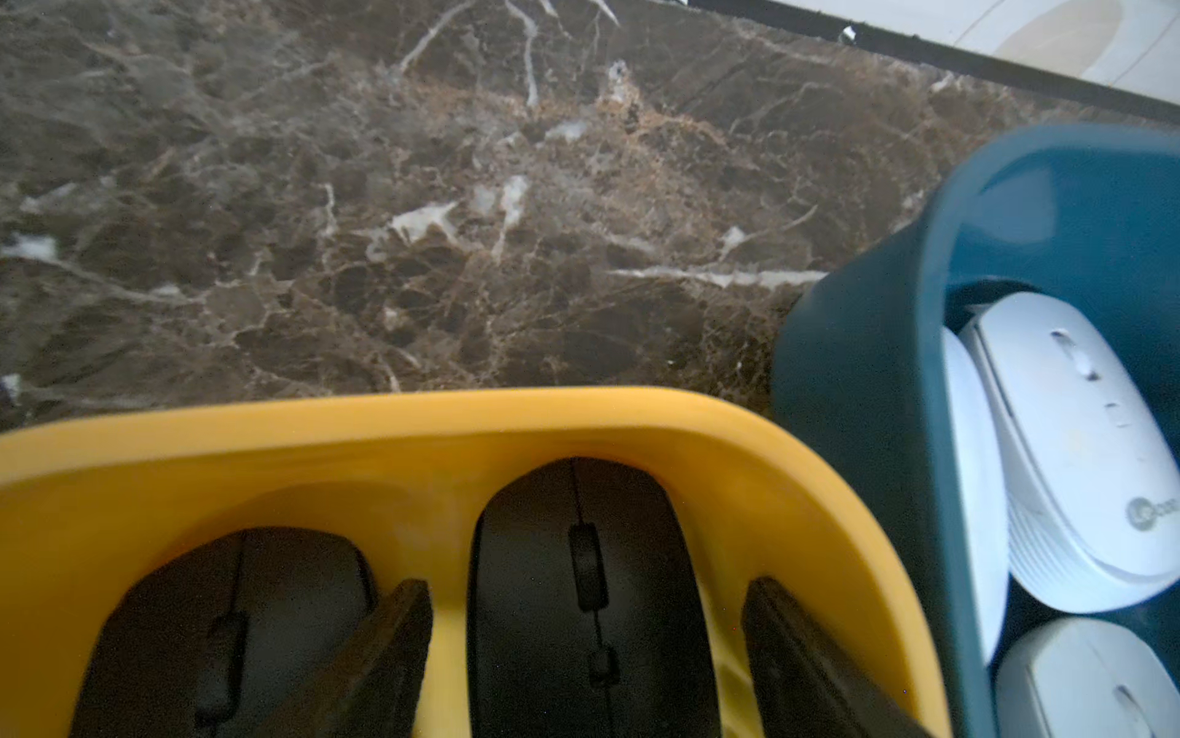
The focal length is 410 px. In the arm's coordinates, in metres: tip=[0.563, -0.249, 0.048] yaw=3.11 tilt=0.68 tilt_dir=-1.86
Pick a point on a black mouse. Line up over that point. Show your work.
Black mouse: pixel (587, 639)
Where the gripper would land: (585, 602)
Error right in the picture ≈ -0.001 m
Error up in the picture ≈ -0.006 m
Picture right, in the arm's axes = (cos(yaw), sin(yaw)) = (cos(3.11), sin(3.11)) = (-1.000, 0.032)
Picture up, in the arm's axes = (-sin(yaw), cos(yaw)) = (-0.032, -1.000)
Move = error right × picture right + error up × picture up = -0.001 × (-1.000, 0.032) + (-0.006) × (-0.032, -1.000) = (0.001, 0.006) m
Target = tip + move = (0.563, -0.249) + (0.001, 0.006) = (0.564, -0.243) m
Distance to move = √(0.001² + 0.006²) = 0.006 m
Lined up to begin with (within 0.02 m)? 0.006 < 0.02, so yes
